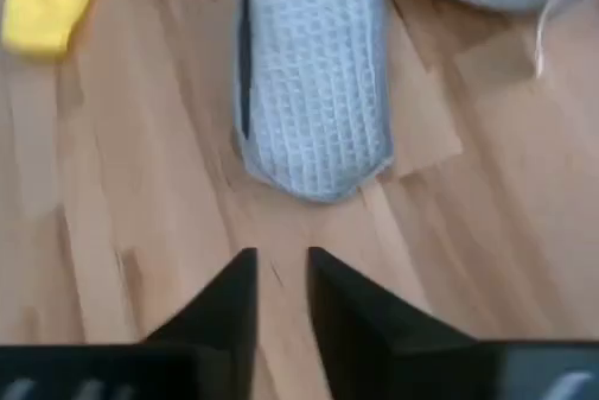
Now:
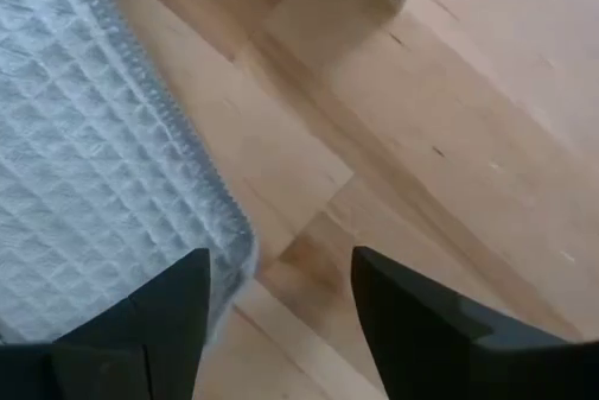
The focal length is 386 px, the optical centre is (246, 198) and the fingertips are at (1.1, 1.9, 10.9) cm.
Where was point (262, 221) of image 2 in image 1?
[400, 155]
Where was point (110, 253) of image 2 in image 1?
[315, 134]
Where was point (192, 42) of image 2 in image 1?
[409, 50]
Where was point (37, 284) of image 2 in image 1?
[278, 131]
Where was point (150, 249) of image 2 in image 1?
[334, 142]
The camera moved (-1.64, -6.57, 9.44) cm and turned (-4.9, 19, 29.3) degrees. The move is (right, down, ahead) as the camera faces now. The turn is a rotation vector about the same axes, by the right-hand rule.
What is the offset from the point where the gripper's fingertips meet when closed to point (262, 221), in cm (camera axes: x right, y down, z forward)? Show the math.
In image 1: (400, 155)
Lens distortion: small
Corrected for the turn = (400, 155) rotated by (4.9, -19, -29.3) degrees = (225, 90)
Disparity in y = 90 − 221 = -131 px
Pixels from centre = 90 − 198 = -108 px
Depth = (focal length × move down − pixels from centre × move ahead) / disparity = (386 × (-6.57) − (-108) × 9.44) / (-131) = (-2536.02 − (-1019.52)) / (-131) = -1516.5 / (-131) = 11.6 cm
Right of the camera = (x − centre x) × depth / focal length = (262 − 246) × 11.6 / 386 = 0.5 cm
Down from the camera = (y − centre y) × depth / focal length = (221 − 198) × 11.6 / 386 = 0.7 cm
Offset = (right, down, depth) − fingertips = (0.5, 0.7, 11.6) − (1.1, 1.9, 10.9) = (-0.6, -1.2, 0.7) cm
Between the fingers? maybe
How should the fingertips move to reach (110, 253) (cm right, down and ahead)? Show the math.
In image 1: (315, 134)
Lens distortion: small
Corrected for the turn = (315, 134) rotated by (4.9, -19, -29.3) degrees = (141, 106)
Disparity in y = 106 − 253 = -147 px
Pixels from centre = 106 − 198 = -92 px
Depth = (focal length × move down − pixels from centre × move ahead) / disparity = (386 × (-6.57) − (-92) × 9.44) / (-147) = (-2536.02 − (-868.48)) / (-147) = -1667.54 / (-147) = 11.3 cm
Right of the camera = (x − centre x) × depth / focal length = (110 − 246) × 11.3 / 386 = -4.0 cm
Down from the camera = (y − centre y) × depth / focal length = (253 − 198) × 11.3 / 386 = 1.6 cm
Offset = (right, down, depth) − fingertips = (-4.0, 1.6, 11.3) − (1.1, 1.9, 10.9) = (-5.1, -0.3, 0.4) cm
Between the fingers? no
